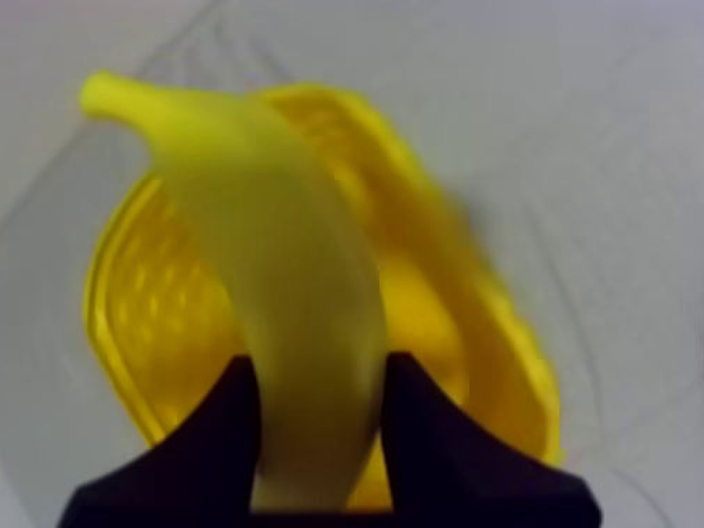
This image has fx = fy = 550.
**Question:** Please tell me the depth of the spot at pixel (188, 381) as seen from the camera.
a. 29.3 cm
b. 16.8 cm
**Answer:** a

**Question:** In three-dimensional space, how far apart are the spot at pixel (564, 316) and the spot at pixel (61, 195)?
a. 4.5 cm
b. 18.7 cm
c. 38.1 cm
d. 9.2 cm
**Answer:** c

**Question:** How much further from the lens than the spot at pixel (564, 316) is the spot at pixel (61, 195)?
a. 46.0 cm
b. 27.0 cm
c. 15.8 cm
d. 9.3 cm
**Answer:** d

**Question:** quick q: the spot at pixel (285, 37) farther from cam than the yellow basket seen at (156, 316)?
a. Yes
b. No
**Answer:** a

**Question:** distance the yellow basket seen at (156, 316) and the spot at pixel (654, 226)
a. 29.3 cm
b. 46.5 cm
c. 11.6 cm
d. 18.4 cm
**Answer:** a

